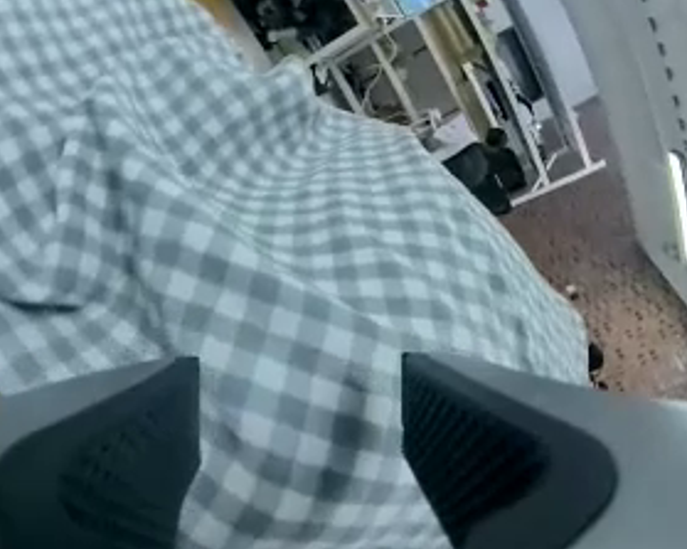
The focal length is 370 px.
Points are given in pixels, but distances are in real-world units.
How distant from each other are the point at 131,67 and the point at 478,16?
119.43 inches

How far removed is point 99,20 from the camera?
0.173m

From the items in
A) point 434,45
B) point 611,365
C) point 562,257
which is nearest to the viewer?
point 434,45

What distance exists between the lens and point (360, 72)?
2.909 metres

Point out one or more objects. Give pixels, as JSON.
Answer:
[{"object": "checked hem", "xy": [296, 449]}]

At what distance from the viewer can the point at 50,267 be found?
0.124 meters

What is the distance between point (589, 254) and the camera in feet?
14.457

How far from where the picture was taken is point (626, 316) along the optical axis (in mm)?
3597

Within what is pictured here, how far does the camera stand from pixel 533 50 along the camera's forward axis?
263.4 cm

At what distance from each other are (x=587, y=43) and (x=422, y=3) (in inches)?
86.93

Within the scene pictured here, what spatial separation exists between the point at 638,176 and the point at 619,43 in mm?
1584

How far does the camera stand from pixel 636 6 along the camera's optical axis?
2202mm

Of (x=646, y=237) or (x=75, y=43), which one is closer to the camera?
(x=75, y=43)

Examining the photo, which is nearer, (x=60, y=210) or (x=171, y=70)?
(x=60, y=210)

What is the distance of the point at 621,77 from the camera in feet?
9.374

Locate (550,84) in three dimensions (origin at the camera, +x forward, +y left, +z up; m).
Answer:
(2.765, -1.826, 1.523)

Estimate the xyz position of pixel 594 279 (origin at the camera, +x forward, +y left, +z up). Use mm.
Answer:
(4129, -2939, -176)

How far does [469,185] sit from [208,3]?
2.023 m
